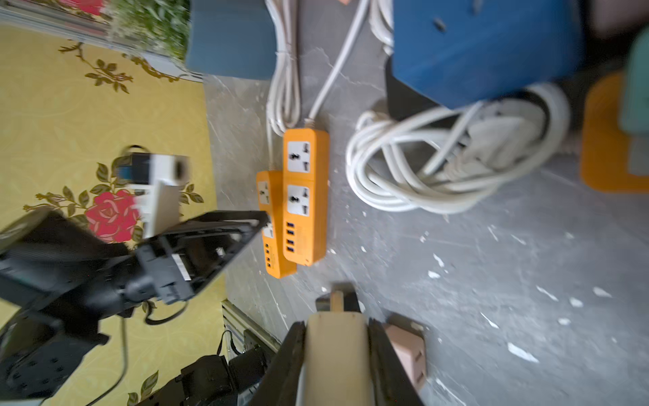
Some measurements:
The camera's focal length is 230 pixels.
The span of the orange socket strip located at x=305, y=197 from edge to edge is 60 millimetres.
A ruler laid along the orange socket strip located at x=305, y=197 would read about 161 millimetres.
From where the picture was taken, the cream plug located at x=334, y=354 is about 79 millimetres away.
